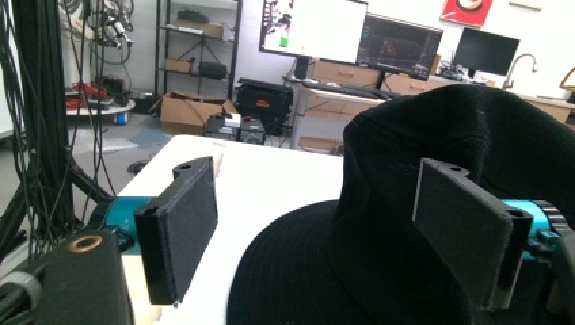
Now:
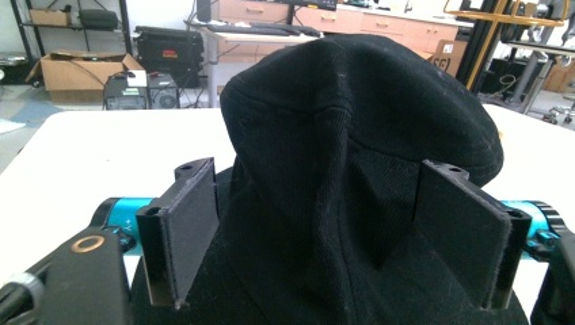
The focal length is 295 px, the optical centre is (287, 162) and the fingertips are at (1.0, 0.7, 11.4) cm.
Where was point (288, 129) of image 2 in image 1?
[412, 158]
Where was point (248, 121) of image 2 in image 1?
[376, 147]
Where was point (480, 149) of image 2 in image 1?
out of view
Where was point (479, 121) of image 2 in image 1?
out of view
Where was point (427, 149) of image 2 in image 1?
[561, 198]
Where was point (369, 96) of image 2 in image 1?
[502, 138]
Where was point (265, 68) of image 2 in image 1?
[398, 104]
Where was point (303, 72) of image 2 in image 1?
[435, 110]
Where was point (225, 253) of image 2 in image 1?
[331, 266]
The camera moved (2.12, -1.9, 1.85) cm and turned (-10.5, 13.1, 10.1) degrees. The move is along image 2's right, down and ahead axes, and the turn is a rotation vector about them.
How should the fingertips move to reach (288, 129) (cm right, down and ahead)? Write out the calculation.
Same point in image 1: (412, 158)
Lens distortion: small
With the camera's turn undone = (412, 158) rotated by (10.5, -13.1, -10.1) degrees = (333, 90)
Disparity in x = 333 − 288 = 45 px
Pixels from centre = 333 − 287 = 46 px
Depth = (focal length × move right − pixels from centre × move ahead) / disparity = (295 × 2.12 − 46 × 1.85) / 45 = (625.4 − 85.1) / 45 = 540.3 / 45 = 12.0 cm
Right of the camera = (x − centre x) × depth / focal length = (288 − 287) × 12.0 / 295 = 0.0 cm
Down from the camera = (y − centre y) × depth / focal length = (129 − 162) × 12.0 / 295 = -1.3 cm
From the fingertips = (right, down, depth) − fingertips = (0.0, -1.3, 12.0) − (1.0, 0.7, 11.4) = (-1.0, -2.0, 0.6) cm
Is that point where the fingertips would close? maybe
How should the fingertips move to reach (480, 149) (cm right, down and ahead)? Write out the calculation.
Same point in image 1: out of view, so can't triangulate
Depth ≈ 10.7 cm
Right of the camera = (x − centre x) × depth / focal length = (480 − 287) × 10.7 / 295 = 7.0 cm
Down from the camera = (y − centre y) × depth / focal length = (149 − 162) × 10.7 / 295 = -0.5 cm
From the fingertips = (right, down, depth) − fingertips = (7.0, -0.5, 10.7) − (1.0, 0.7, 11.4) = (6.0, -1.2, -0.7) cm
Is that point where the fingertips would close? no
